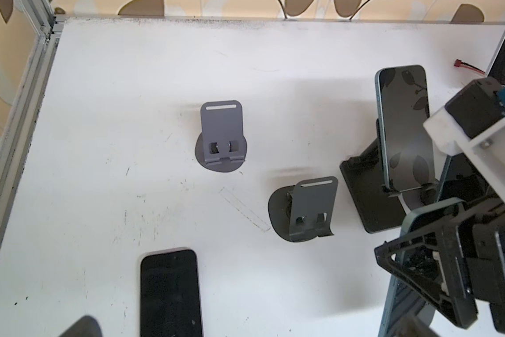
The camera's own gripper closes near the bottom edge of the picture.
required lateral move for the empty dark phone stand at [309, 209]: right
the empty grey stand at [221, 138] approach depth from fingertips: 32.9 centimeters
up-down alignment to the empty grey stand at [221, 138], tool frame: down 7.1 centimeters
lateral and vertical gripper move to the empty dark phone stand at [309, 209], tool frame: right 7.6 centimeters, down 12.2 centimeters
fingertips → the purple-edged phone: 29.6 centimeters
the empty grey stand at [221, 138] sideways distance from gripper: left 3.7 centimeters
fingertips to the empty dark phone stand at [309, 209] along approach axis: 23.9 centimeters
